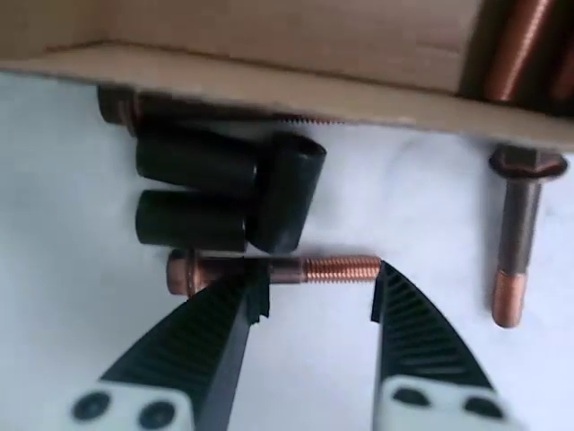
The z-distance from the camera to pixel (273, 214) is 12.0 cm.
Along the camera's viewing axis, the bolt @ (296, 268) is 14.0 cm out.
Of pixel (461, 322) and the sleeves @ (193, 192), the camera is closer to the sleeves @ (193, 192).
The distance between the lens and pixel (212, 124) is 12.2 cm.
